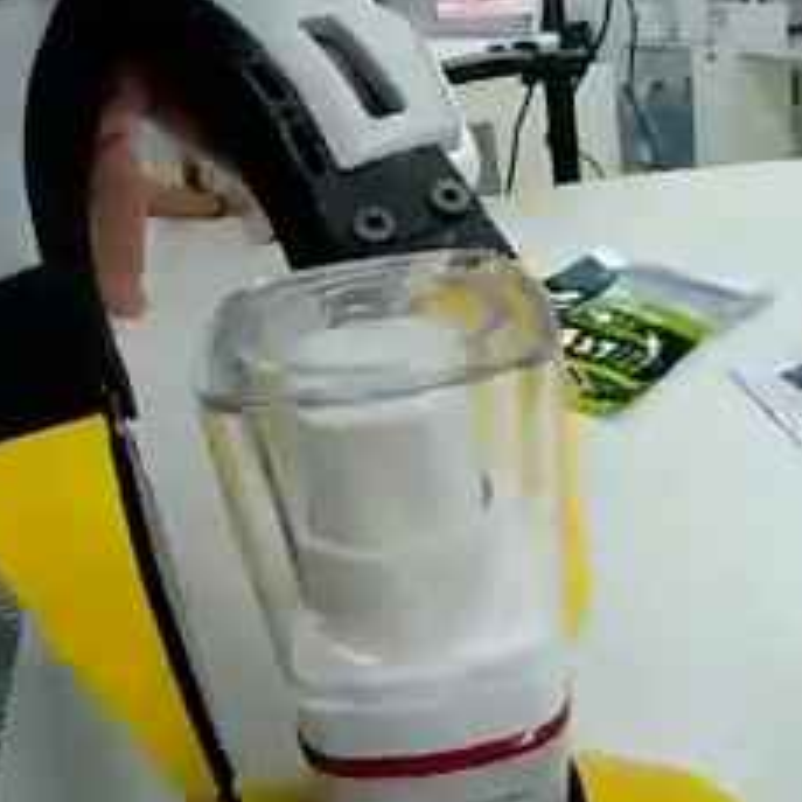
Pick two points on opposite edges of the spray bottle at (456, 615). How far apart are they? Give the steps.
Actual size ≈ 2.9 cm
Edge pixels: (268, 619), (562, 614)
Size in the image = √((562 - 268)² + (619 - 614)²) = 294 px
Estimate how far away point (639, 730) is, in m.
0.158
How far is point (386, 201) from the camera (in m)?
0.097
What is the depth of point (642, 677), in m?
0.171
